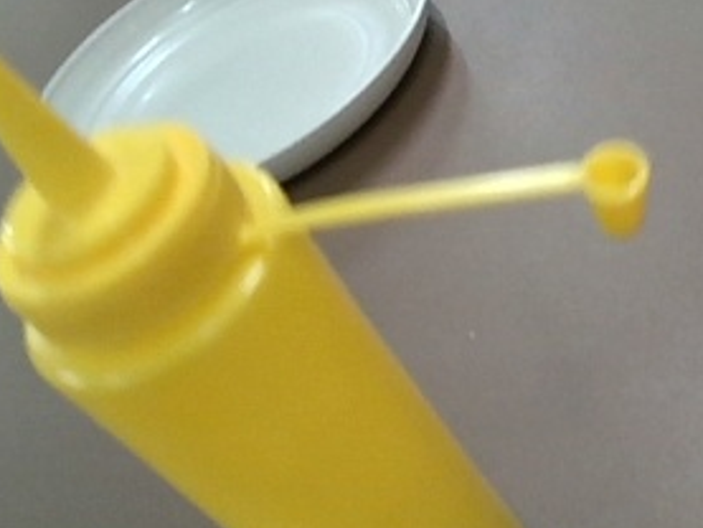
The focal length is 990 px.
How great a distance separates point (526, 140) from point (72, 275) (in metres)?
0.241

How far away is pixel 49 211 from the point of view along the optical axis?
0.502 feet

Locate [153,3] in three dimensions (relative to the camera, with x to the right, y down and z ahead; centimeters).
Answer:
(-9.9, -13.3, 52.3)

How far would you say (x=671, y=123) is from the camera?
1.096 ft

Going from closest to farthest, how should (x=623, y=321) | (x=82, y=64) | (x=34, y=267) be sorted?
(x=34, y=267) < (x=623, y=321) < (x=82, y=64)

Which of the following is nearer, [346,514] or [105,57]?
[346,514]

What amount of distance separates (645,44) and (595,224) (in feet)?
0.312

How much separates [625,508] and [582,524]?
0.039ft

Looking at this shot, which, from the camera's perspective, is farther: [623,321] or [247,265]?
[623,321]

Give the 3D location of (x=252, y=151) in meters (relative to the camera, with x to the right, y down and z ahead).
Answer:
(-0.040, -0.047, 0.423)

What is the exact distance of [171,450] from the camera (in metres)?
0.168

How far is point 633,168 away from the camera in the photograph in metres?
0.154

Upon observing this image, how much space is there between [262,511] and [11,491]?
0.203 metres

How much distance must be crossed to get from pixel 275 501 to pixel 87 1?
0.505 m

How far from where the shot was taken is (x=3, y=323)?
42.7cm

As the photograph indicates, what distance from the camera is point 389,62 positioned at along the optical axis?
38.8cm

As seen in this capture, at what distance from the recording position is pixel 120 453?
1.135ft

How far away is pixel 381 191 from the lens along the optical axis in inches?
14.82

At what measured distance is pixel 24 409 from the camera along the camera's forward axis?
0.384m

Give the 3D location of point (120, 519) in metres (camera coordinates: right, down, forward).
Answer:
(-0.070, 0.080, 0.326)

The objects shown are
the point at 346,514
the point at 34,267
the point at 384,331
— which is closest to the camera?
the point at 34,267

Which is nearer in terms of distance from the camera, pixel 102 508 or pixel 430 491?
pixel 430 491

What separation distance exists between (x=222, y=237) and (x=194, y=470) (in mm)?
45
